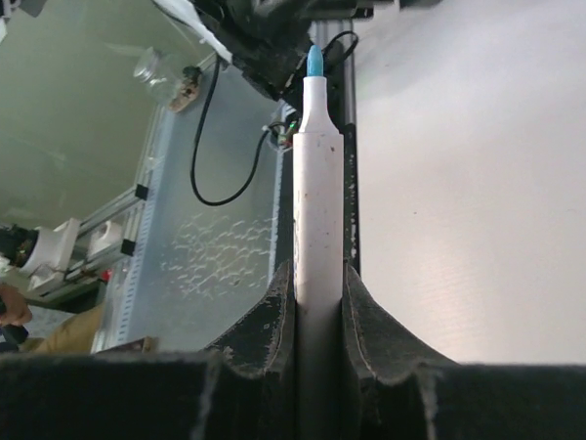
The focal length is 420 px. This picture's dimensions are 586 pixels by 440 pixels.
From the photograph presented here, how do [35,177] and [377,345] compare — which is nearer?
[377,345]

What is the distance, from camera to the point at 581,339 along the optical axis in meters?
0.27

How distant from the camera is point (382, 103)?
0.50 metres

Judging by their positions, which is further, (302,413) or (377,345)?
(302,413)

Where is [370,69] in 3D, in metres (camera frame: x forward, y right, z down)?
(0.543, 0.102, -0.195)

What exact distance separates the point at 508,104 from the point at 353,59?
0.26 meters

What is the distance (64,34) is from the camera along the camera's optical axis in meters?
1.44

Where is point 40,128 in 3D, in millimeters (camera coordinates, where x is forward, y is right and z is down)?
(1667, -954, -347)

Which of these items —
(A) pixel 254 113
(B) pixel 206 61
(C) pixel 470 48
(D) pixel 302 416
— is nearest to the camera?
(D) pixel 302 416

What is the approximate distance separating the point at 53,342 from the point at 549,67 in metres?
1.10

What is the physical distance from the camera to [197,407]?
0.03 meters

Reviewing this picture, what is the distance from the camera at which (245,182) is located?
25.10 inches

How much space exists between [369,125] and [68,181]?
1.74 meters

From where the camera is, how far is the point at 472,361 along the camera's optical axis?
318 mm

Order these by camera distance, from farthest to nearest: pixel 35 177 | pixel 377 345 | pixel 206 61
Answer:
1. pixel 35 177
2. pixel 206 61
3. pixel 377 345

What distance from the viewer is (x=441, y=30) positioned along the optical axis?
0.48 meters

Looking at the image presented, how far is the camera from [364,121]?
0.51 metres

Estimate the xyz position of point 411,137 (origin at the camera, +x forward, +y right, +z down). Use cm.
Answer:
(45.1, 13.0, -9.0)

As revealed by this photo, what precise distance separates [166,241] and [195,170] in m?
0.13

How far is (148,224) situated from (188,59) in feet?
1.20

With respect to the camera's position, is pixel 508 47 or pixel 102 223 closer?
pixel 508 47

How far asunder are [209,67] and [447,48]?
1.881ft

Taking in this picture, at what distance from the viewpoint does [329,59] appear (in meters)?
0.59
